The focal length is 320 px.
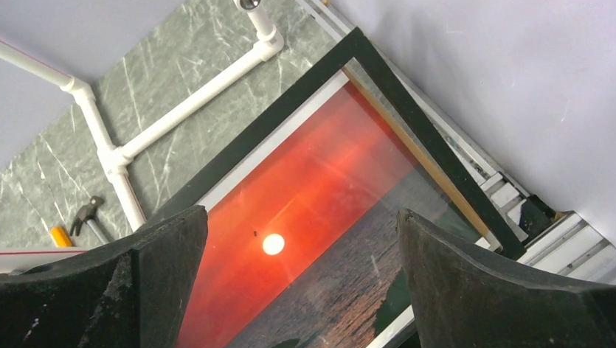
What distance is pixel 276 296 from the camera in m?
0.39

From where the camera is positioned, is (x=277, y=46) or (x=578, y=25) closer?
(x=578, y=25)

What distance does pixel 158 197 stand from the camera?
0.56 metres

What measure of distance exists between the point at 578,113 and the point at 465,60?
0.413 ft

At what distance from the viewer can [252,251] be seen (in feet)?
1.24

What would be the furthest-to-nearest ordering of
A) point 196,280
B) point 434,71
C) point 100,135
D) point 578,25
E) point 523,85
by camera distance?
point 100,135 > point 434,71 > point 196,280 > point 523,85 > point 578,25

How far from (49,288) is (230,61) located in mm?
569

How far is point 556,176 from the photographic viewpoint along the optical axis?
0.36 metres

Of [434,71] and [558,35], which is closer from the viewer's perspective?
[558,35]

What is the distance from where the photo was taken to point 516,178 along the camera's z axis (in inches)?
17.47

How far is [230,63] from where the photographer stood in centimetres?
57.6

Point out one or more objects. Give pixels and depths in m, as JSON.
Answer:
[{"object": "small hammer", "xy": [86, 213], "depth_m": 0.588}]

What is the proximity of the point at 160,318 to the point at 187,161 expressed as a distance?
0.49 meters

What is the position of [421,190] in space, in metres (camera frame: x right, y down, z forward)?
(0.140, 0.020, 0.392)

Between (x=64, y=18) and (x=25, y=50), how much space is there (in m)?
0.09

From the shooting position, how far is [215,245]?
0.37 metres

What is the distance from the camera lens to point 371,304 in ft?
1.33

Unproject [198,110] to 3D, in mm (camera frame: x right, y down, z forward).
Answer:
(-197, -114, 574)
